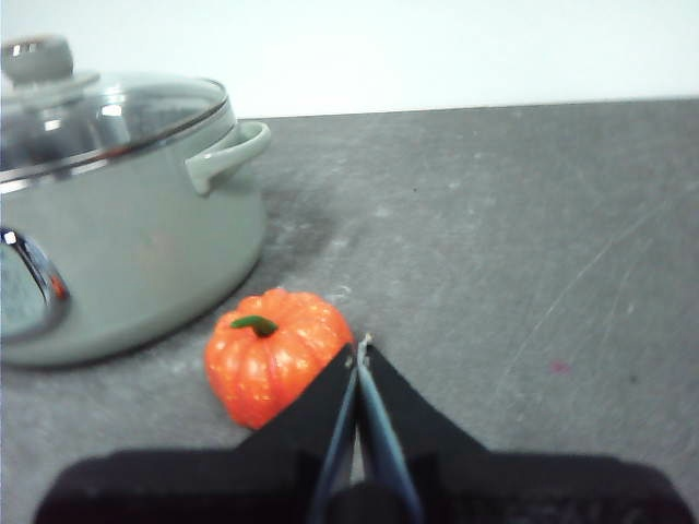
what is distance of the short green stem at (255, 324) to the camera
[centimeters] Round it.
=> 26 centimeters
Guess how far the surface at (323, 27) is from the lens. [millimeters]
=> 748 millimeters
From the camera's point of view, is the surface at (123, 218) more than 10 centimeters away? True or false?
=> true
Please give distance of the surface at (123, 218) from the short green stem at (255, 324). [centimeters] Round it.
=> 11 centimeters
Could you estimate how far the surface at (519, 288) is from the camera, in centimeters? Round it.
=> 35 centimeters
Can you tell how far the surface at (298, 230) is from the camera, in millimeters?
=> 477 millimeters
